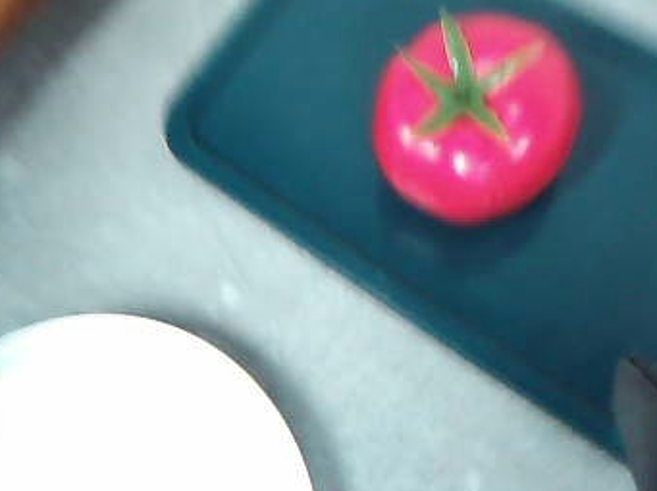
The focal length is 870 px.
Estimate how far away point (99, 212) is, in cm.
39.9
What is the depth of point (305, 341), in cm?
36.6
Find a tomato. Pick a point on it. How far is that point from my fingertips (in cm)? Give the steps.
Where the fingertips would meet: at (301, 386), depth ~ 12.3 cm
Tomato: at (478, 112), depth ~ 31.5 cm
Ahead = object depth - fingertip depth = 31.5 - 12.3 = 19.2 cm
Right of the fingertips ~ 6.6 cm
Down from the fingertips ~ -5.4 cm
Total distance = sqrt(ahead**2 + right**2 + down**2) = sqrt(19.2**2 + 6.6**2 + (-5.4)**2) = 21.0 cm
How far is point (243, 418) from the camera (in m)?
0.352
